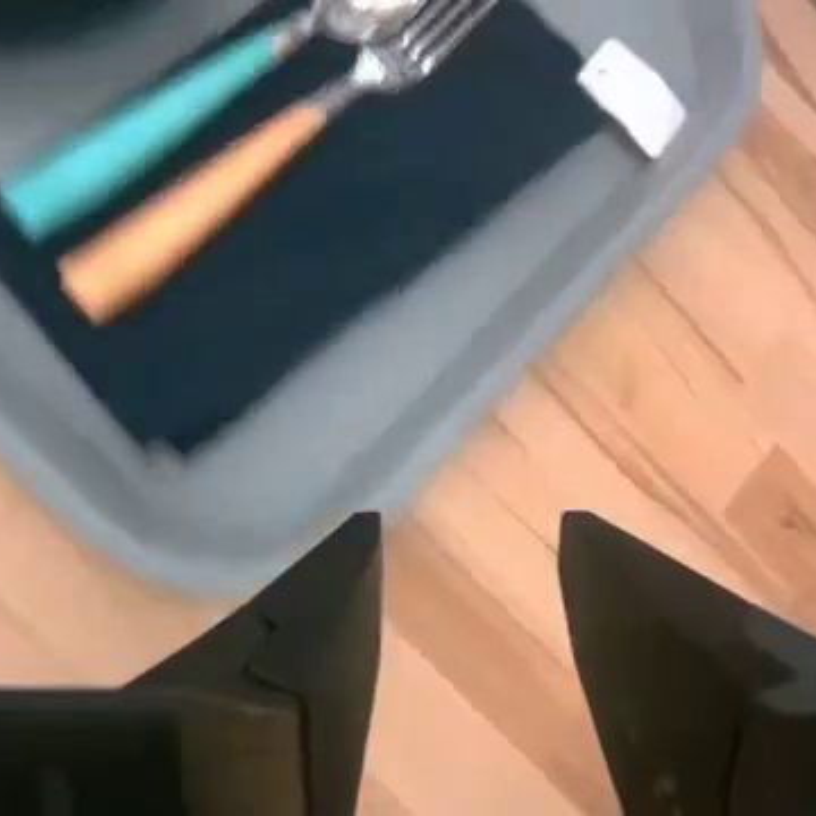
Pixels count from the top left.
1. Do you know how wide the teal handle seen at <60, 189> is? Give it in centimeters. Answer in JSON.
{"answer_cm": 2.0}
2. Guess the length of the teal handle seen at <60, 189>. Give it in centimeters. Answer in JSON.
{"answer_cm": 11.5}
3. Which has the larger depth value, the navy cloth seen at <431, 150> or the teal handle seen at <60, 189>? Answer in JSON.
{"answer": "navy cloth"}
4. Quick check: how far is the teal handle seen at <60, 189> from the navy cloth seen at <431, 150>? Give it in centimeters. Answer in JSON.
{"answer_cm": 13.7}
